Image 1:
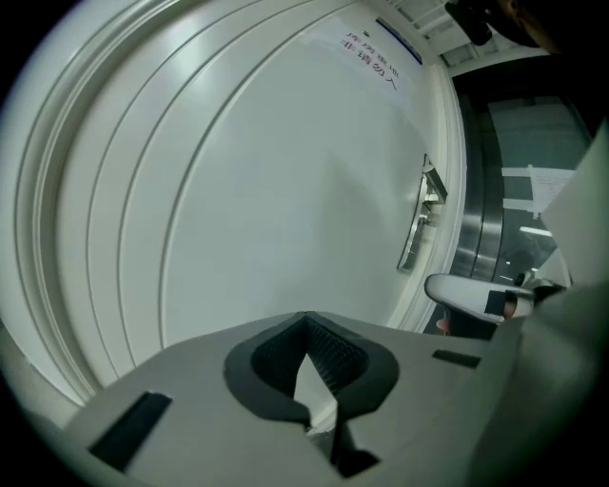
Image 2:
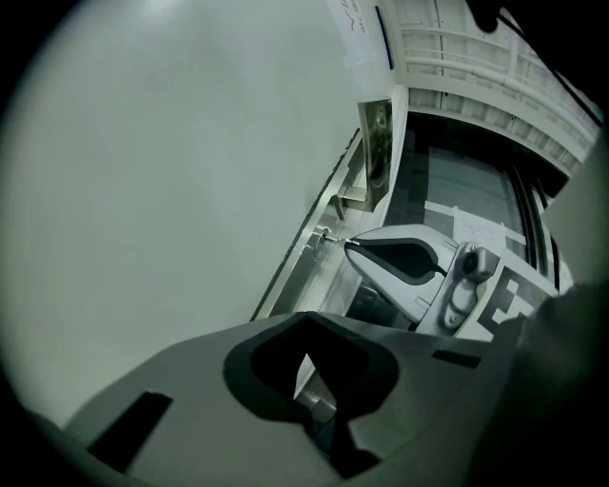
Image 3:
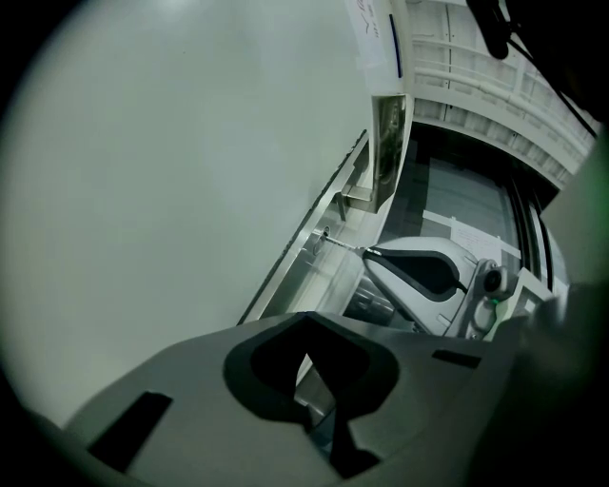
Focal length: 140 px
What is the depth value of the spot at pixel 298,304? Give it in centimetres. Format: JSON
{"value_cm": 19.6}

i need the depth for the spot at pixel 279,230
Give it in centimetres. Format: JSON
{"value_cm": 12.4}

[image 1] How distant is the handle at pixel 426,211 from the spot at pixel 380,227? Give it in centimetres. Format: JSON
{"value_cm": 18.4}

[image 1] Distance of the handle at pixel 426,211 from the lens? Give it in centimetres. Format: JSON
{"value_cm": 30.7}

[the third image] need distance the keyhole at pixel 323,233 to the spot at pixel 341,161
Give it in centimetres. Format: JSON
{"value_cm": 9.9}

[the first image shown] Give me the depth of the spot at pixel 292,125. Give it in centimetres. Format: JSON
{"value_cm": 17.1}

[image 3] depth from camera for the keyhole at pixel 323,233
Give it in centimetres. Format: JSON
{"value_cm": 17.3}

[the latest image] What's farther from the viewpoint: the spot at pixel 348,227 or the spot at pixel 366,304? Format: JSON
{"value": "spot at pixel 366,304"}

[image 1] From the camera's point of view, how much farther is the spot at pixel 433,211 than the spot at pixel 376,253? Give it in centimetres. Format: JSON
{"value_cm": 5.2}

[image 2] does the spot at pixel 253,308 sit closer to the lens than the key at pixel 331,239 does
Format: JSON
{"value": true}

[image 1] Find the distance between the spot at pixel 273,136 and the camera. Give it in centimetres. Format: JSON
{"value_cm": 16.6}

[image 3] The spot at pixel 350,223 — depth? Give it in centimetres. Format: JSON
{"value_cm": 23.1}

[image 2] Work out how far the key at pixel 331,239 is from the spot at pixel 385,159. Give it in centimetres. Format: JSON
{"value_cm": 12.4}

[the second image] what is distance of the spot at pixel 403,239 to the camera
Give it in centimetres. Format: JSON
{"value_cm": 12.9}

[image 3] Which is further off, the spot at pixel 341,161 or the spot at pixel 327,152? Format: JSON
{"value": "spot at pixel 341,161"}

